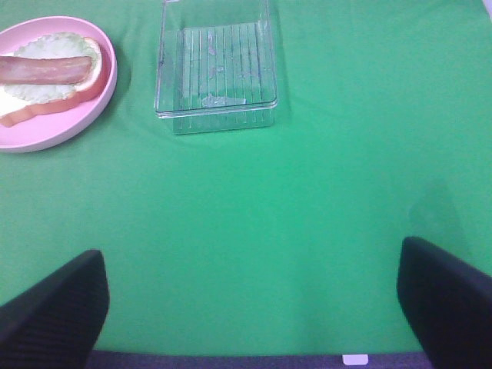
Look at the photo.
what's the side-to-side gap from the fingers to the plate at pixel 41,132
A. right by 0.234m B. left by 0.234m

B. left by 0.234m

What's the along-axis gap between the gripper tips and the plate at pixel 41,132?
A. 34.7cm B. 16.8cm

A. 34.7cm

